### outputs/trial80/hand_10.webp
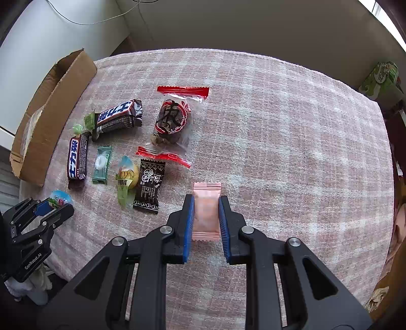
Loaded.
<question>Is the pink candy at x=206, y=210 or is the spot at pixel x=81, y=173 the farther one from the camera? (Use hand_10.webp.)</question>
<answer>the spot at pixel x=81, y=173</answer>
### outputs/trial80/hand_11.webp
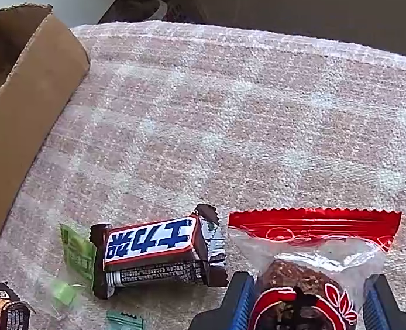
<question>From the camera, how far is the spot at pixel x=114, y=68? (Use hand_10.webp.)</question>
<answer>8.5 inches</answer>
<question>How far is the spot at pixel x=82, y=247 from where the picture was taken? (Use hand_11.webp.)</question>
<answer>7.6 inches</answer>
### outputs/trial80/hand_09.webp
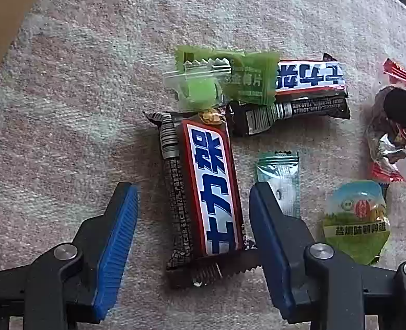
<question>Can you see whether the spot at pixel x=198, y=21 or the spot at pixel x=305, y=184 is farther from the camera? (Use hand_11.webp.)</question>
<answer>the spot at pixel x=198, y=21</answer>
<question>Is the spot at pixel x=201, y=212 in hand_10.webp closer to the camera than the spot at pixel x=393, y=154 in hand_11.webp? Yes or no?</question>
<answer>yes</answer>
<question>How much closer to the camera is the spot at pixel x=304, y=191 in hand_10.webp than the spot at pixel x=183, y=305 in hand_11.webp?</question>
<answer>1.5 inches</answer>
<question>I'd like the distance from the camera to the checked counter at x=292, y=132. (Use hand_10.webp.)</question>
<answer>6.1 inches</answer>
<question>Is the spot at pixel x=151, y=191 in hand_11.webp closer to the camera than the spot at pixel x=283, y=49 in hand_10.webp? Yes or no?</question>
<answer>yes</answer>
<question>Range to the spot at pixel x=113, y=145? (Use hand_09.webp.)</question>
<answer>5.2 inches</answer>
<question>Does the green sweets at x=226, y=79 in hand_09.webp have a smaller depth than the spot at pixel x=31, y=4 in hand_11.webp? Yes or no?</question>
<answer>yes</answer>
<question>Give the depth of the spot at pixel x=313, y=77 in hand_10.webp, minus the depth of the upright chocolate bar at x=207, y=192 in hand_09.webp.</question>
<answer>1.9 inches</answer>
